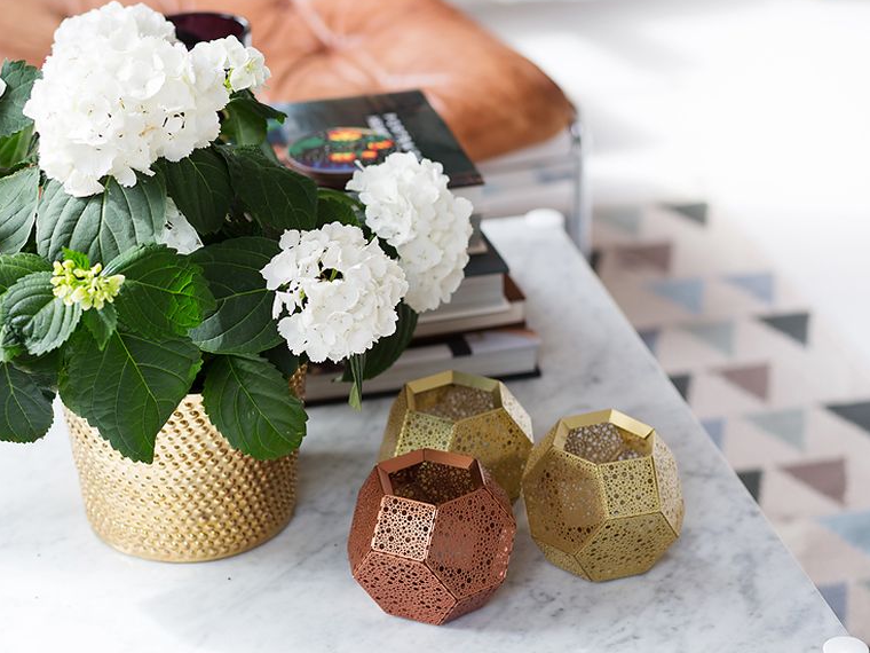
The stack of book at (487, 273) is approximately 0.3 meters in width.
To fit around the copper geometric candle holder at (432, 536), the fingers should spread 0.1 meters.
The stack of book at (487, 273) and the hydrangea bloom cluster at (120, 97) are 0.5 meters apart.
